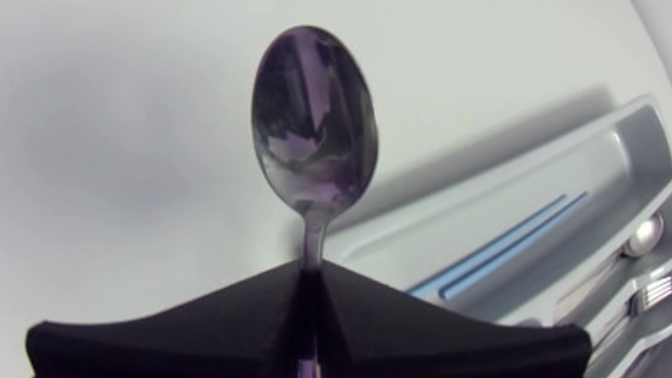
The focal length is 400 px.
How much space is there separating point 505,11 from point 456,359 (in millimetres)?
358

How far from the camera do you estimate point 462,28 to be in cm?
29.3

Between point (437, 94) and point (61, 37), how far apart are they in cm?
26.6

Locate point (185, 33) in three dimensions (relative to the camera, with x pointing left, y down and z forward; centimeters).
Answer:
(9.6, -9.9, 22.8)

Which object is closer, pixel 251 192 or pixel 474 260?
pixel 251 192

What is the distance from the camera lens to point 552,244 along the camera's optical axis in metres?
0.275

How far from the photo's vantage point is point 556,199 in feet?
0.949

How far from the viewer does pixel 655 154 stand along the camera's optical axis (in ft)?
0.953

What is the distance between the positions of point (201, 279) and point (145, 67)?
0.133 metres

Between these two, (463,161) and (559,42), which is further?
(559,42)

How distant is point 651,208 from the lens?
25.5 centimetres

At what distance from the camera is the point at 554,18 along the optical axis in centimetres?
33.9

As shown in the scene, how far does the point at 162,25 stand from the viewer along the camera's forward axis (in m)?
0.224

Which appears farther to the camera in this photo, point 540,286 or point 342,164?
point 540,286

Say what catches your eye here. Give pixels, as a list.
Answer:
- metal spoon (315, 133)

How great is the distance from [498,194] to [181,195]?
0.214m

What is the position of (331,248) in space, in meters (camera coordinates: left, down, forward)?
(0.002, 0.030, 0.197)

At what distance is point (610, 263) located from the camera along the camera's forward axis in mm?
296
